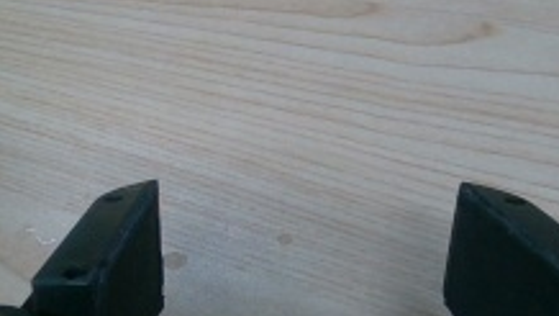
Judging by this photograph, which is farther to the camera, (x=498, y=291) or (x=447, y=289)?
(x=447, y=289)

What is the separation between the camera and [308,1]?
6.98 inches

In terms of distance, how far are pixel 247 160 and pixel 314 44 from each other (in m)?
0.045

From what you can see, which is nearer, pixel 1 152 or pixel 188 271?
pixel 188 271

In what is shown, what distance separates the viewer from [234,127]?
0.148 m

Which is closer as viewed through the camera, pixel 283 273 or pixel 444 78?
pixel 283 273

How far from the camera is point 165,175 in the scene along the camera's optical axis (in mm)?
139

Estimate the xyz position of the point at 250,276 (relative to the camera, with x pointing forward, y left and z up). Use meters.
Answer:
(0.121, 0.007, -0.026)

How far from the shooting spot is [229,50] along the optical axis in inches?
6.53

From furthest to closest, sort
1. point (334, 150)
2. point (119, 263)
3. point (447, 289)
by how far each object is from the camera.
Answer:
point (334, 150)
point (447, 289)
point (119, 263)

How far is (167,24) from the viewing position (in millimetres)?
175

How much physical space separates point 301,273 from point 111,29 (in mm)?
103

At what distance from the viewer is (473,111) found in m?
0.146

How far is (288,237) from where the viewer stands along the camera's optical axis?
0.126m

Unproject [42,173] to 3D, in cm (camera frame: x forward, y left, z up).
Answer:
(14.2, 6.2, -0.4)

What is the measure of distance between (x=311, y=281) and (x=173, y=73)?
0.249 feet

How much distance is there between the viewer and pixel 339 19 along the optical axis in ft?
0.562

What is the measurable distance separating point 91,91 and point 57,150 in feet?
0.072

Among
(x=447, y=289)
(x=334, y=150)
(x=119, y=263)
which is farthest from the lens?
(x=334, y=150)

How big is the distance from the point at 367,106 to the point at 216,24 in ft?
0.184

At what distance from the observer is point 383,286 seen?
117mm

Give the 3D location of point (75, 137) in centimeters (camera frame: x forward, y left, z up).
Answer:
(14.8, 5.5, 0.5)

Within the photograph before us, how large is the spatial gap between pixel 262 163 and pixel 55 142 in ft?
0.188
